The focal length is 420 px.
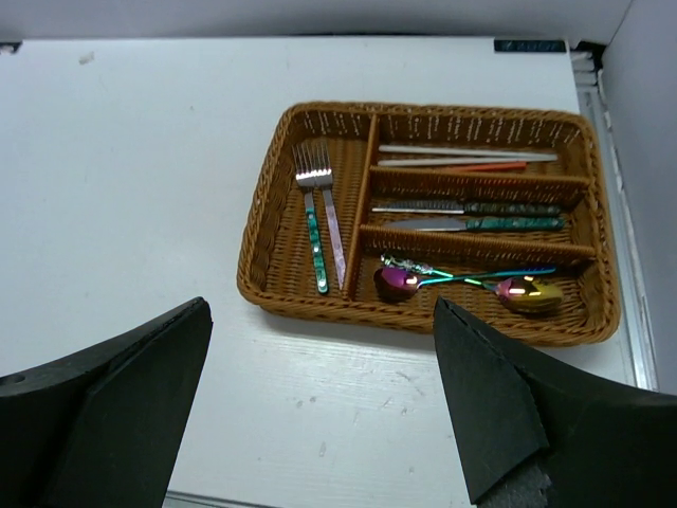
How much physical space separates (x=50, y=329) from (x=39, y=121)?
15.27 inches

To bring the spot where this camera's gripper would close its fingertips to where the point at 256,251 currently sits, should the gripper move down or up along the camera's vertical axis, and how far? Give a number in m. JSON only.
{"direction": "up", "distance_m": 0.027}

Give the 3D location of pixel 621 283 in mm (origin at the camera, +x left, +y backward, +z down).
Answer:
(-331, -479, 27)

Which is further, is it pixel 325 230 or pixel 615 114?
pixel 615 114

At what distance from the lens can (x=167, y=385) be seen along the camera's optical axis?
11.2 centimetres

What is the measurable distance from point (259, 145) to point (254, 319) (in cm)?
26.8

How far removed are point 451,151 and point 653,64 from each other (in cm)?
27.4

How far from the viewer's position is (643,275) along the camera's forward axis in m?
0.495

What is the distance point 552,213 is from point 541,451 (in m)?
0.498

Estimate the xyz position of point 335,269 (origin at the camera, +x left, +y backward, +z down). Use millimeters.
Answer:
(4, -509, 11)

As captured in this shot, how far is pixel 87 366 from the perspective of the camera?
83mm

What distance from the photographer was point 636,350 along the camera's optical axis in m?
0.450

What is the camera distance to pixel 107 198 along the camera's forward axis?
1.976 ft

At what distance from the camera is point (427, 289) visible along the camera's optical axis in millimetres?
489

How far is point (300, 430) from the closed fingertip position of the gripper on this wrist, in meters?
0.336

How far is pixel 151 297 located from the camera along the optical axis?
0.526 meters

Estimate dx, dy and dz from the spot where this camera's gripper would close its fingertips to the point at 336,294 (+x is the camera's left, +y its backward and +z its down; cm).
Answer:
(-0.4, -34.6, 2.4)

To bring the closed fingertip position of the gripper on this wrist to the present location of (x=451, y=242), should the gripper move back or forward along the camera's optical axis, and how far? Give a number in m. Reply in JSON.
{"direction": "forward", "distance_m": 0.313}

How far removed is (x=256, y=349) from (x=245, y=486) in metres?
0.142

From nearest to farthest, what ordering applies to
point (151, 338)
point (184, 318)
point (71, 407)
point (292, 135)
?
point (71, 407), point (151, 338), point (184, 318), point (292, 135)

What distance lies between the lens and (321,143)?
23.26 inches

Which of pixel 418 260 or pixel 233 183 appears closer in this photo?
pixel 418 260

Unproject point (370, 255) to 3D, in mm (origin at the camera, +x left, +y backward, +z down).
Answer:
(-39, -512, -6)

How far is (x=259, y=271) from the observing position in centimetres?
49.1

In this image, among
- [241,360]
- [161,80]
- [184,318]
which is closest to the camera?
[184,318]

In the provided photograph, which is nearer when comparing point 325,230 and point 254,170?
point 325,230

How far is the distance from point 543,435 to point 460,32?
757 mm
